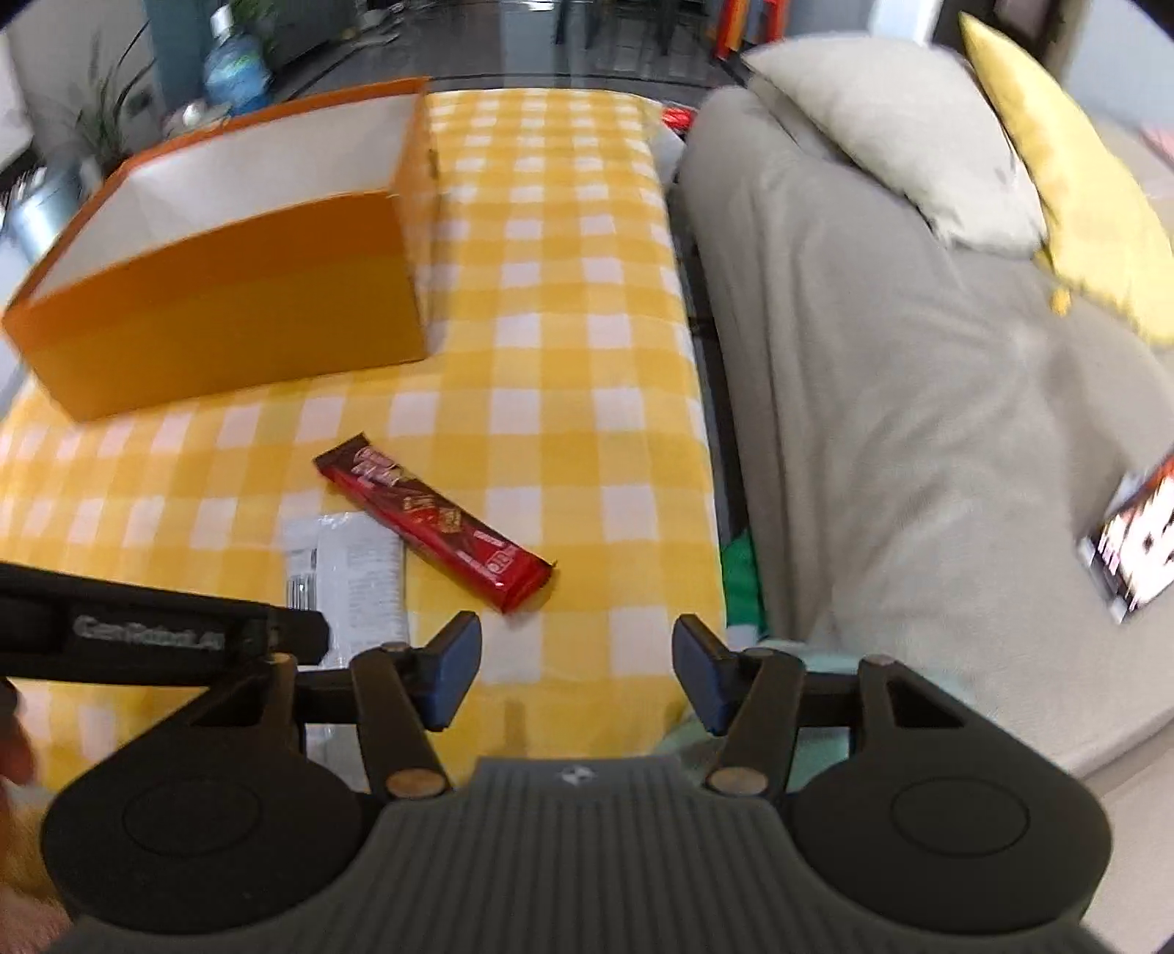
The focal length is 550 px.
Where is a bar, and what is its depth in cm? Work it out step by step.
Location: (434, 525)
Edge pixels: (412, 548), (447, 498)
Size in the image = sqrt((447 - 412)^2 + (548 - 498)^2) = 61 px
Actual size ≈ 2.8 cm
Distance = focal length * actual size / size in the image = 550 * 2.8 / 61 = 25.2 cm
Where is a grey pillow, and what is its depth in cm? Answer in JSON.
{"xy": [881, 125], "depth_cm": 44.7}
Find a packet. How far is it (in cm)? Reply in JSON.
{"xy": [353, 573], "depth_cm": 23.2}
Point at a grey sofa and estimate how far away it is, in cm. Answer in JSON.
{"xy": [918, 441], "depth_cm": 34.0}
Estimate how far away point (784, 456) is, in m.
0.473
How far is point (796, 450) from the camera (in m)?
0.455
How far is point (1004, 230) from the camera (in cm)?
41.8
